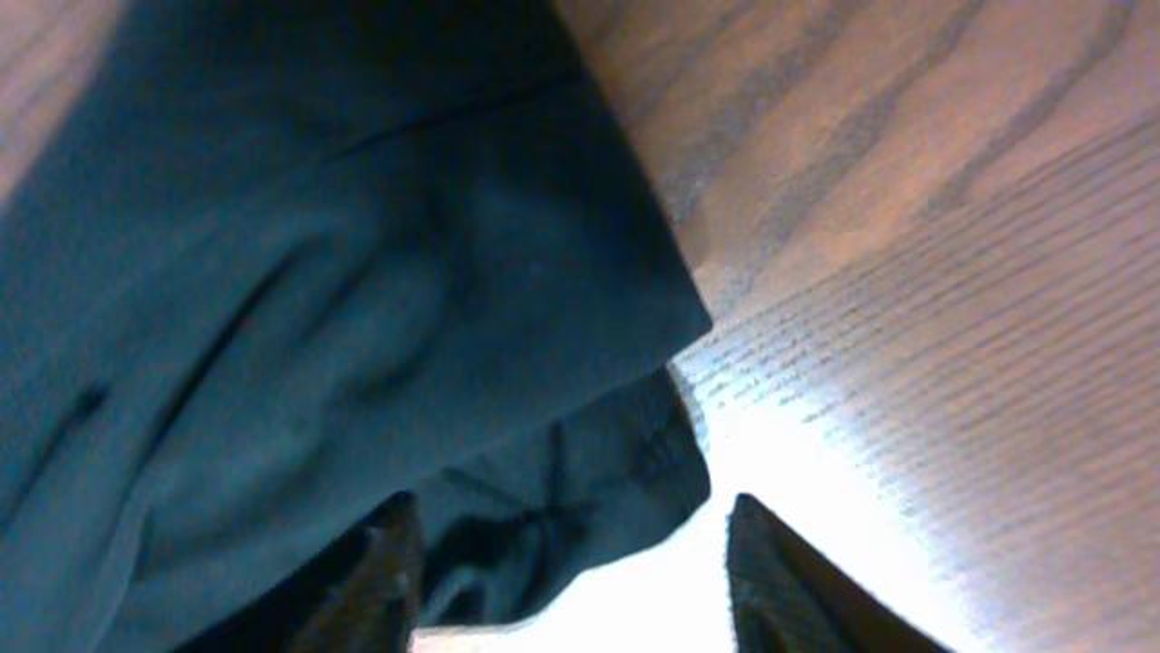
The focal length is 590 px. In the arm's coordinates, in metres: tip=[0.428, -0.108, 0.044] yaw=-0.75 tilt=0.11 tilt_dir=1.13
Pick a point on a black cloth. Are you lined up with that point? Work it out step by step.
Black cloth: pixel (345, 272)
Spot straight below the gripper: (582, 404)
Offset right in the picture: about -0.055 m
Offset up in the picture: about 0.031 m
Picture right, in the arm's axes = (cos(yaw), sin(yaw)) = (cos(-0.75), sin(-0.75)) = (0.732, -0.682)
Picture up, in the arm's axes = (-sin(yaw), cos(yaw)) = (0.682, 0.732)
Move = offset right * picture right + offset up * picture up = -0.055 * (0.732, -0.682) + 0.031 * (0.682, 0.732) = (-0.019, 0.060) m
Target = tip + move = (0.428, -0.108) + (-0.019, 0.060) = (0.409, -0.048) m
Length of the move = sqrt((-0.019)^2 + 0.060^2) = 0.063 m
Lined up (within 0.02 m)? 0.063 >= 0.02, so no
